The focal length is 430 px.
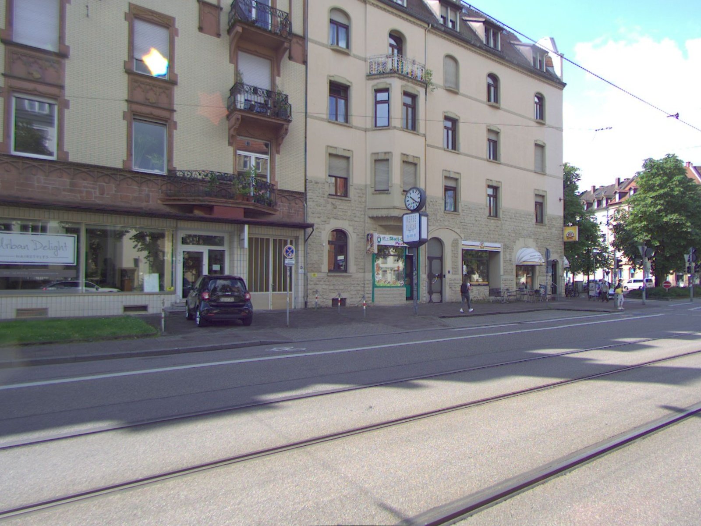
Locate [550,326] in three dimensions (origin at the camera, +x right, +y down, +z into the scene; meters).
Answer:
(6.59, 2.01, 14.06)

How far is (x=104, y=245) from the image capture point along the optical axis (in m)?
20.2

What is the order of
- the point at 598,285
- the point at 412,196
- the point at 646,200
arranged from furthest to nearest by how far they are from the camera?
the point at 646,200 > the point at 598,285 > the point at 412,196

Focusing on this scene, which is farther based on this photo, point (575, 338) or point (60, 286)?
point (60, 286)

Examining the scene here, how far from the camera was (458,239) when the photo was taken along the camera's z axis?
2534cm

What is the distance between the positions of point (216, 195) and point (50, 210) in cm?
531

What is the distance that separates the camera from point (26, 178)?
46.7ft

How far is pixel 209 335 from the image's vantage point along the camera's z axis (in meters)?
11.2

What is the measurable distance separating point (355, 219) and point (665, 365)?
50.5 feet

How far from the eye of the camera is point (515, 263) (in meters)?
34.5

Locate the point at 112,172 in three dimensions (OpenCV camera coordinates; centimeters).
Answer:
(-844, -310, 1558)

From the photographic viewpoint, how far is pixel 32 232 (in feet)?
46.9

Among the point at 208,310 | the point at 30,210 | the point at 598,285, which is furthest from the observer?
the point at 598,285

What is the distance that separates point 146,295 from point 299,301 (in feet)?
20.6

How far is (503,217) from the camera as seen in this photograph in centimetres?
2772

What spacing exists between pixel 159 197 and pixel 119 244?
579 centimetres

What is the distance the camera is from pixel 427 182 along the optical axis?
24130 mm

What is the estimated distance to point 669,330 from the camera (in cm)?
1213

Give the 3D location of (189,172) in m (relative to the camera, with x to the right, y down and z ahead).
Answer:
(-6.25, -3.39, 16.89)

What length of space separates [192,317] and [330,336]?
5.28 meters

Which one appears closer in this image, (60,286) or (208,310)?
(208,310)

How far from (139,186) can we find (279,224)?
561 cm

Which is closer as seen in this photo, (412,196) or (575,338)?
(575,338)
